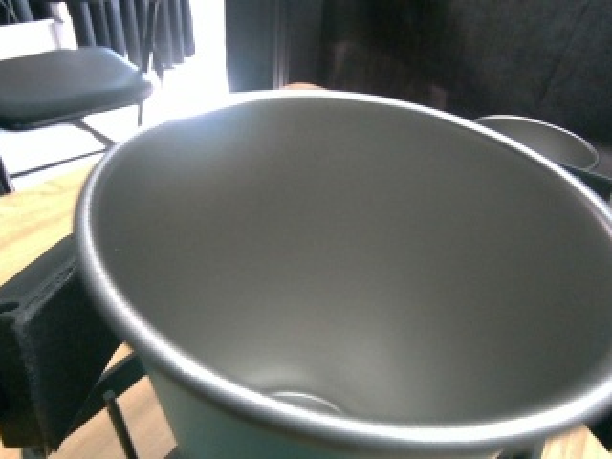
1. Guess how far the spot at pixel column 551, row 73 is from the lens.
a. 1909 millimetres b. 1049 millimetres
b
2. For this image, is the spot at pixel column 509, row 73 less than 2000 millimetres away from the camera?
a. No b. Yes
b
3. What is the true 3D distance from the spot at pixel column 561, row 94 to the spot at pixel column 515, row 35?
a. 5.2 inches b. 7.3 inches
b
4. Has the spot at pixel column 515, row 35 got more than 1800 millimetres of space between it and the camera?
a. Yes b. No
b
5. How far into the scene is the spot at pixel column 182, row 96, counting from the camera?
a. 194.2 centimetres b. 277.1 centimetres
a
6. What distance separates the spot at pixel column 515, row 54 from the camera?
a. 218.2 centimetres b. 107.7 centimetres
b
